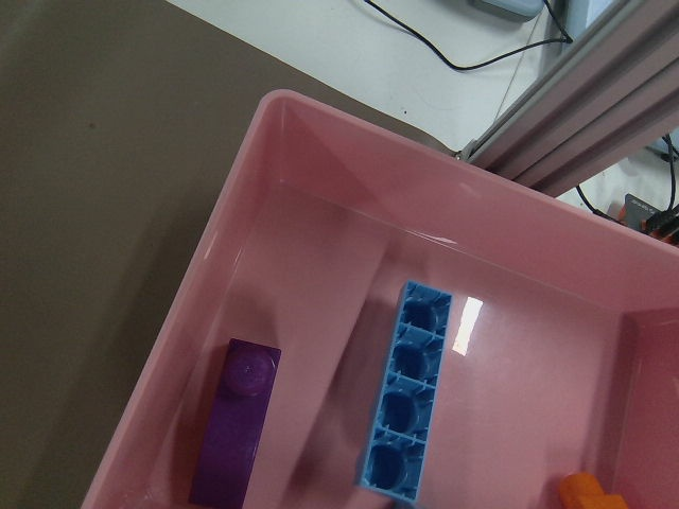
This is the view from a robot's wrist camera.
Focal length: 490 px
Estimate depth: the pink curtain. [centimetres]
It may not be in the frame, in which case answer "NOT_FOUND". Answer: NOT_FOUND
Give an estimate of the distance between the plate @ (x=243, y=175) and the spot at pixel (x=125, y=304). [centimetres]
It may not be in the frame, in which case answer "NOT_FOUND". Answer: NOT_FOUND
So how far away from us is the long blue block in this picture? [centimetres]
It may not be in the frame, in which case answer "NOT_FOUND". Answer: 30.3 centimeters
